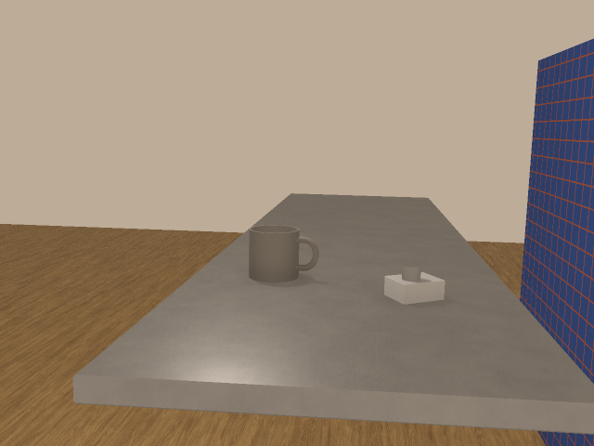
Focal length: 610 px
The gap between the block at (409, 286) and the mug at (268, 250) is 12 cm.
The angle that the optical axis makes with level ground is 9°.
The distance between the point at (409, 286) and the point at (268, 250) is 23 cm.
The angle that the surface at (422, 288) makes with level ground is 89°.
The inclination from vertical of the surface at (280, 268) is 0°.
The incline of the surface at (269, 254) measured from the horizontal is 90°.
